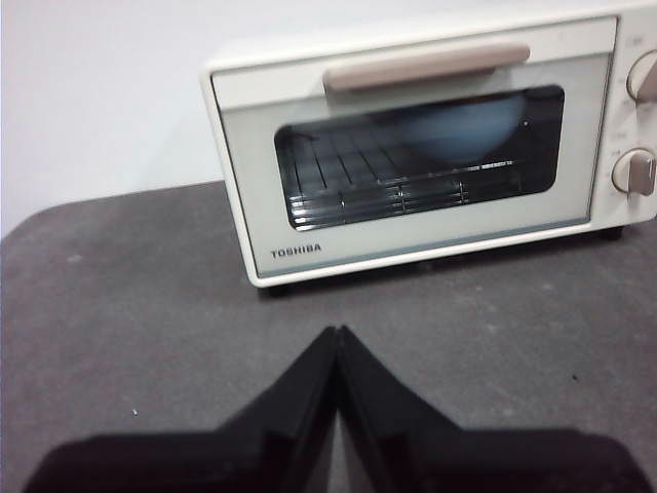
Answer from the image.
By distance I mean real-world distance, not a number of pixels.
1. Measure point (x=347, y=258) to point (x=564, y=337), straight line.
6.8 inches
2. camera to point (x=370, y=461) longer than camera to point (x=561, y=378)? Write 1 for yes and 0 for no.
0
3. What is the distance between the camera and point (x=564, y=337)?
13.1 inches
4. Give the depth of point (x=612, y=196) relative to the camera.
15.6 inches
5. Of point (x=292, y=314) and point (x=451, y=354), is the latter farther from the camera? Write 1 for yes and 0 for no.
0
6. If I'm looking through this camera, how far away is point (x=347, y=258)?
15.6 inches
